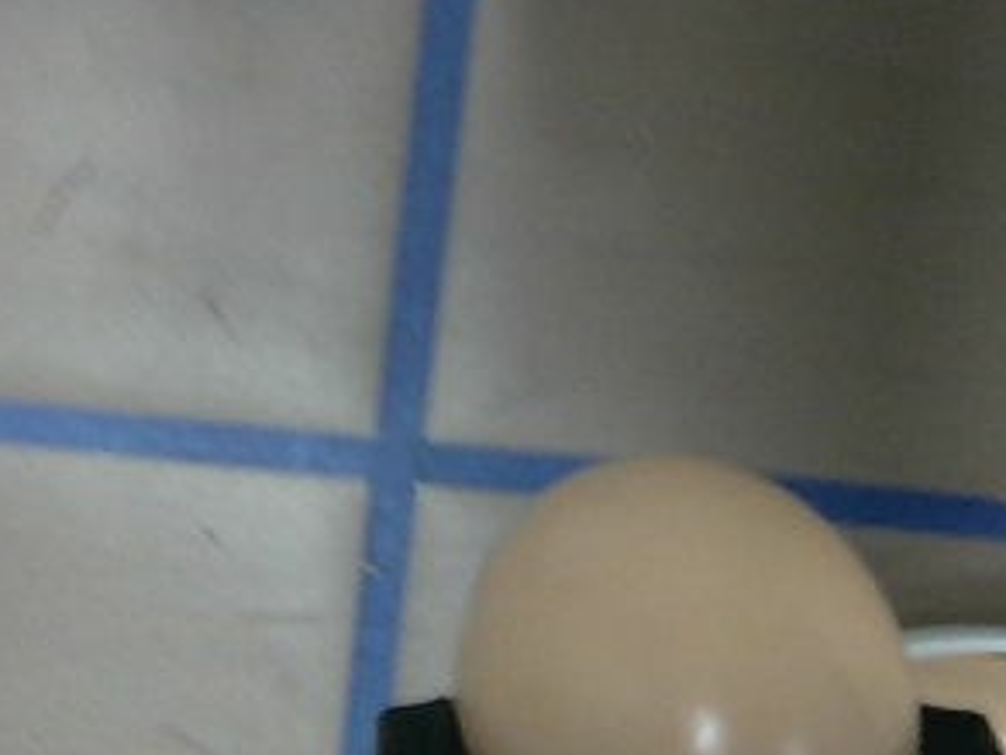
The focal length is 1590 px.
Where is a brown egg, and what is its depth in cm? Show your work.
Pixel: (680, 673)
Endpoints: (471, 754), (903, 663)
Apparent size = √((903 - 471)² + (754 - 663)²) = 441 px
Actual size ≈ 3.7 cm
Distance = focal length · actual size / apparent size = 1590 · 3.7 / 441 = 13.3 cm
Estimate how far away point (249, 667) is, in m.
0.34
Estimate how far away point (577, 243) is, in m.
0.31
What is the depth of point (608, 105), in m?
0.30
